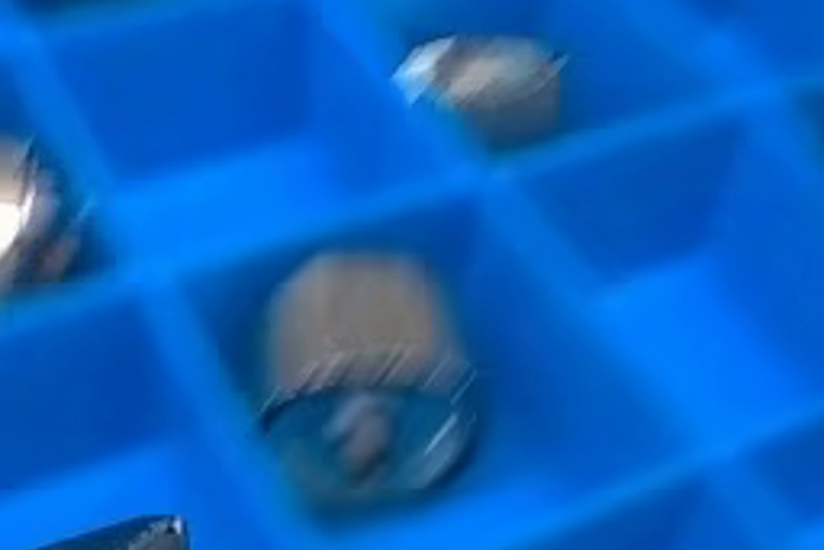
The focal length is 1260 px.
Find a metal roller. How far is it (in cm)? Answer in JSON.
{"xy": [371, 381], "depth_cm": 16.8}
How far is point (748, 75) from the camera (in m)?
0.253
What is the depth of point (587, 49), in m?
0.228
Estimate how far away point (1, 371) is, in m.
0.161
